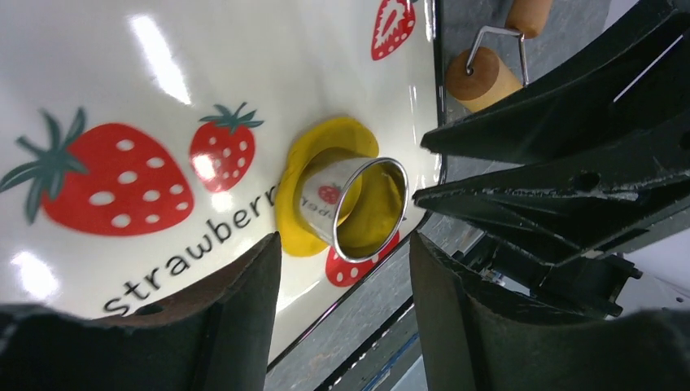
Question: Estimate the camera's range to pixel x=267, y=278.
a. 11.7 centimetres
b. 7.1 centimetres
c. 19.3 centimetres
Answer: a.

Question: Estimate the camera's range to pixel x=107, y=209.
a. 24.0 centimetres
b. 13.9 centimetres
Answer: b.

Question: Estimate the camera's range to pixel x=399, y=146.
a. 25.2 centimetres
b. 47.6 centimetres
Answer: a.

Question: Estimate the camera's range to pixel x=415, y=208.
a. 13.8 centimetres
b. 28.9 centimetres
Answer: b.

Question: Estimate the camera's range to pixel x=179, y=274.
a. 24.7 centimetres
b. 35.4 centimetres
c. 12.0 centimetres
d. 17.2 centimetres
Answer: d.

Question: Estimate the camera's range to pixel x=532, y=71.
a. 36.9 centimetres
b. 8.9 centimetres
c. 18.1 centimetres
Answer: a.

